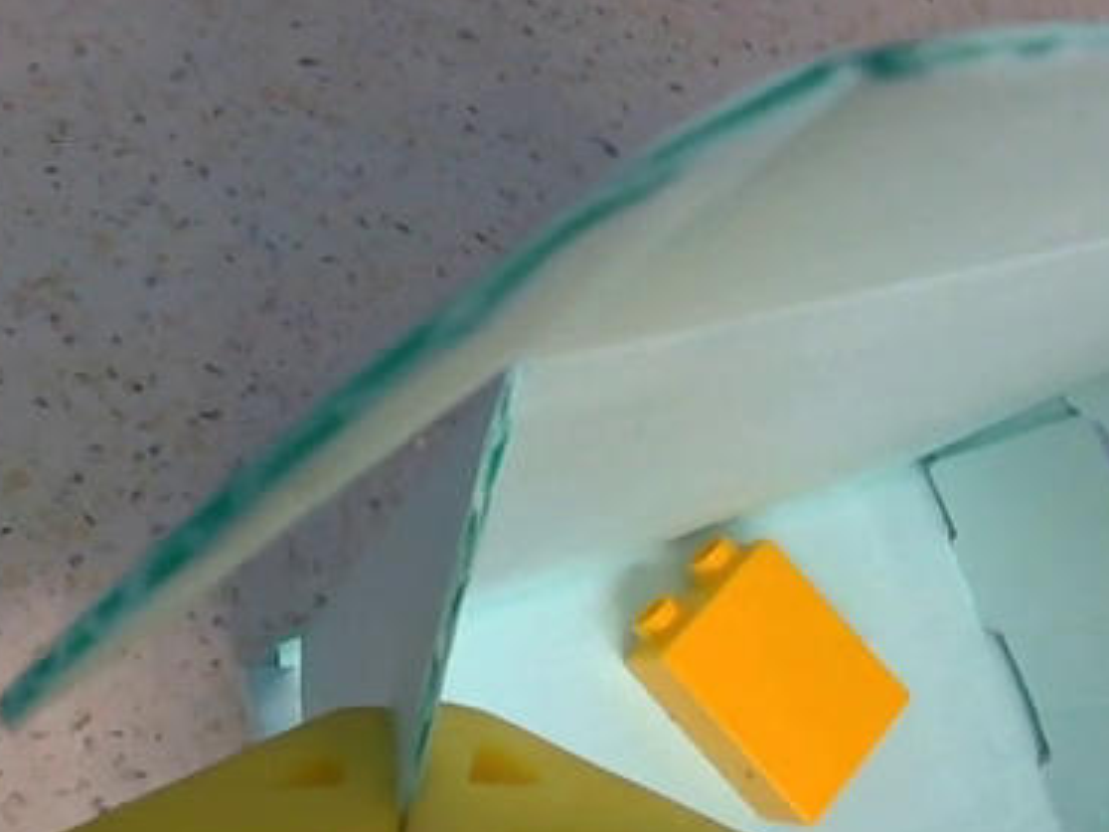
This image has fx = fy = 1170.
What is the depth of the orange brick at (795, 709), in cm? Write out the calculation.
True size ≈ 4.1 cm
Edge pixels: (699, 603), (855, 775)
Size in pixels = sqrt((855 - 699)^2 + (775 - 603)^2) = 232 px
Depth = focal length * true size / size in pixels = 1170 * 4.1 / 232 = 20.7 cm
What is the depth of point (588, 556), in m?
0.207
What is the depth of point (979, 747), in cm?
22.9
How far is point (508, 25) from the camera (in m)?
0.274
